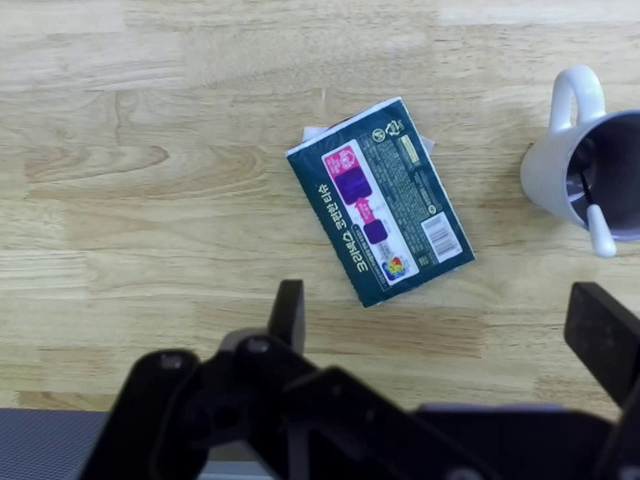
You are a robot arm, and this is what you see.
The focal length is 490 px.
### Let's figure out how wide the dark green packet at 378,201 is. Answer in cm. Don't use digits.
Eleven centimetres

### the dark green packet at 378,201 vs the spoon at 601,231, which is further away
The dark green packet

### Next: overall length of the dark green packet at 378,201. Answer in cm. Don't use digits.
Sixteen centimetres

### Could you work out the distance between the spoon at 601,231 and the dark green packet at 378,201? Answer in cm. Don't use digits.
Eighteen centimetres

